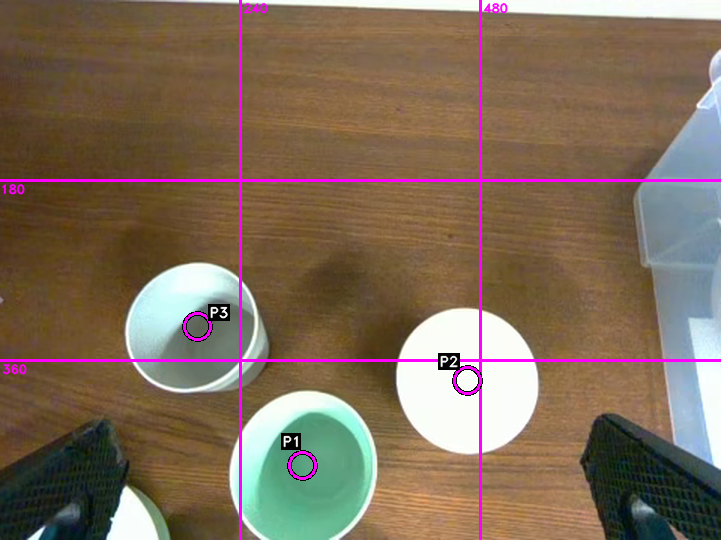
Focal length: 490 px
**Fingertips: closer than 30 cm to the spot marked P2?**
yes

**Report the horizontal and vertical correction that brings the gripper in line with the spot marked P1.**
3.7 cm left, 19.1 cm down

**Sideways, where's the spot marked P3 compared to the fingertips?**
11.8 cm left

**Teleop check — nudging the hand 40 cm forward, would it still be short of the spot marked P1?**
no

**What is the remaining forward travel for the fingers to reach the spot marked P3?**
23.2 cm

